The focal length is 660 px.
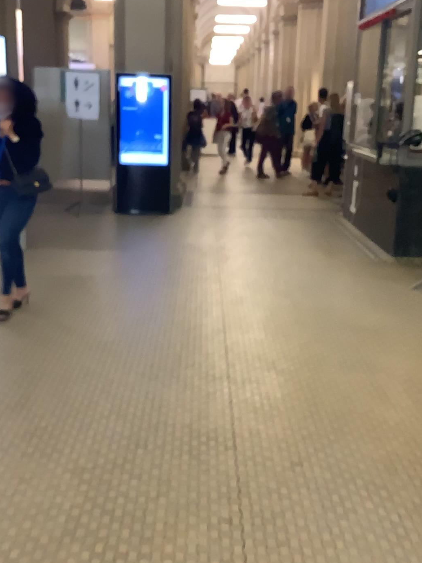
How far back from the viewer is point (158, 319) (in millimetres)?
4529

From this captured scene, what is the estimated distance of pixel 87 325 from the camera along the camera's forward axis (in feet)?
14.4

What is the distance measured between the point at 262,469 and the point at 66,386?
1.23 meters

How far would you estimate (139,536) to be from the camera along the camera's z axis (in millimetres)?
2337

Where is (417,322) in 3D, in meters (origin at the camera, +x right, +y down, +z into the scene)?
(1.43, 0.28, 4.57)

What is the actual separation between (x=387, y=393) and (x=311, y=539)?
1.33 metres

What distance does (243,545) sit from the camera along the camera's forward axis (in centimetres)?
231

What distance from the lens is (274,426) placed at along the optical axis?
10.3 ft

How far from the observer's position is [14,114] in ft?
14.2

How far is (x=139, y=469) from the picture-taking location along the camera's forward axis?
2740mm

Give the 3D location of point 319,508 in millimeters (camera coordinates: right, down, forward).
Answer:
(410, 852, 2519)

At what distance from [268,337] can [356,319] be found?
0.74m

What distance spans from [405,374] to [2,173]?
2.91 metres

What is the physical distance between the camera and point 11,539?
2301mm

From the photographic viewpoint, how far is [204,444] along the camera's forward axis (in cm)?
295

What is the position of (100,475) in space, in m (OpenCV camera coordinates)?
(-0.44, 0.78, 2.69)
